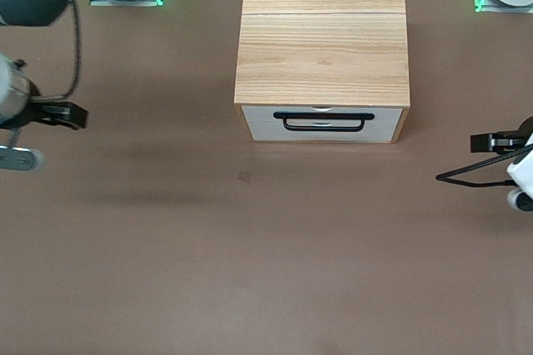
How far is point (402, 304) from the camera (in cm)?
101.7
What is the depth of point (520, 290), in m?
1.022
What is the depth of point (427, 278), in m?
1.034
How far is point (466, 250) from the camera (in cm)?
105.3
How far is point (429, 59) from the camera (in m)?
1.213
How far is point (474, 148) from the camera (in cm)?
71.6
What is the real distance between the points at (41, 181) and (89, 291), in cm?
29.0
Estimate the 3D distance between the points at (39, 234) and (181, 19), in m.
0.630
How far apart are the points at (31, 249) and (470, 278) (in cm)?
96.9
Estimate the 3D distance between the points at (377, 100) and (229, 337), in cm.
57.7
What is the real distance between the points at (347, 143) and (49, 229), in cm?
70.5
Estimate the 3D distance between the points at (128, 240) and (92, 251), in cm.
7.9
